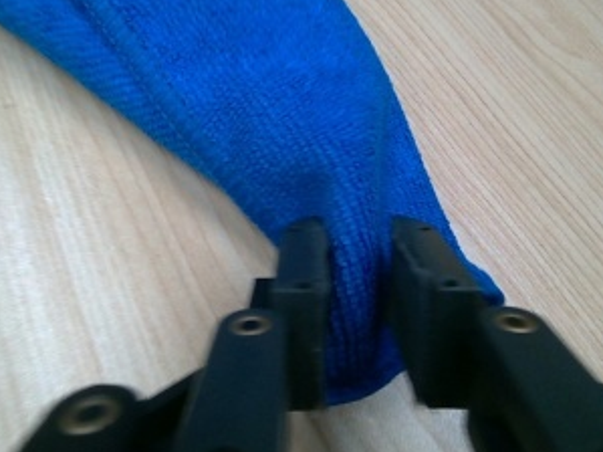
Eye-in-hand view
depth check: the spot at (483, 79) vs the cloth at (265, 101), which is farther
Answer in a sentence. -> The spot at (483, 79) is further.
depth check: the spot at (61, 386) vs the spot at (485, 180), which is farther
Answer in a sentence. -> The spot at (485, 180) is further.
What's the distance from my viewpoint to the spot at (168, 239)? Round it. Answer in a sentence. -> It's roughly 0.12 m from the lens.
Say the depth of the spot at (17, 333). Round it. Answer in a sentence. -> I'd say 0.10 m.
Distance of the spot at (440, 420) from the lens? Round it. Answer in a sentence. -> The depth is 0.11 m.
